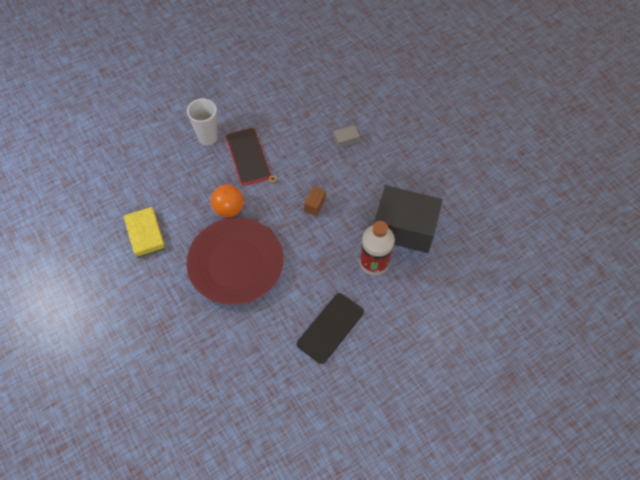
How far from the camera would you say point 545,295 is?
56.62 inches

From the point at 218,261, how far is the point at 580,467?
2.708 feet

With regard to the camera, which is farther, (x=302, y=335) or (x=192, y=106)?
(x=192, y=106)

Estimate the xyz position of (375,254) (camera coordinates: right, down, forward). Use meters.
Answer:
(0.112, 0.029, 1.372)

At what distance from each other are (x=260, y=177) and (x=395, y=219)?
1.114 feet

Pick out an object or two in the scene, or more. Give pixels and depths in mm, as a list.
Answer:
- bottle (376, 248): 1360 mm
- plate (234, 261): 1466 mm

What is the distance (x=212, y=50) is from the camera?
69.23 inches

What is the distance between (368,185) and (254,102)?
36.5 centimetres

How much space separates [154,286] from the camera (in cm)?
144.1

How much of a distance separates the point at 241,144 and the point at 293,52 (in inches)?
12.66

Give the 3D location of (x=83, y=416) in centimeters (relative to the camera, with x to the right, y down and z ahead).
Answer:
(-45.6, 34.0, 131.0)

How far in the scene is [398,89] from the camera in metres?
1.702

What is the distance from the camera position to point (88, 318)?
4.610ft

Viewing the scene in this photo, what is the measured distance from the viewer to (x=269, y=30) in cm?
179.3

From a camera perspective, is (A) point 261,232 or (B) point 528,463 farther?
(A) point 261,232

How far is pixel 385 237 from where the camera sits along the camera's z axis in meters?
1.351

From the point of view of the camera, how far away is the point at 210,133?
61.95 inches

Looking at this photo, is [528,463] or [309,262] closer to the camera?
[528,463]
